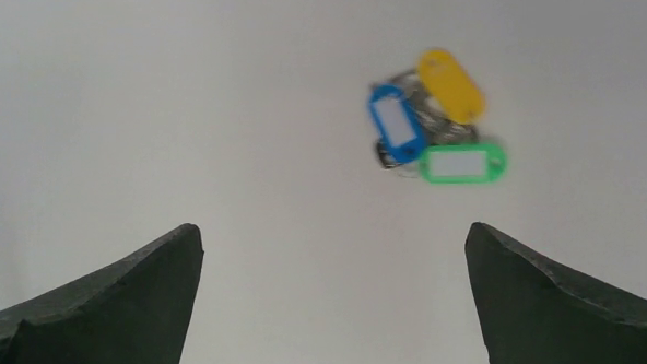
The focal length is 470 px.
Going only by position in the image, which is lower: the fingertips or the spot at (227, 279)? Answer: the spot at (227, 279)
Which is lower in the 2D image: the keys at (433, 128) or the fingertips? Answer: the fingertips
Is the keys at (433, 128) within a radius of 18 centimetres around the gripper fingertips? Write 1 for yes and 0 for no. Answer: 1
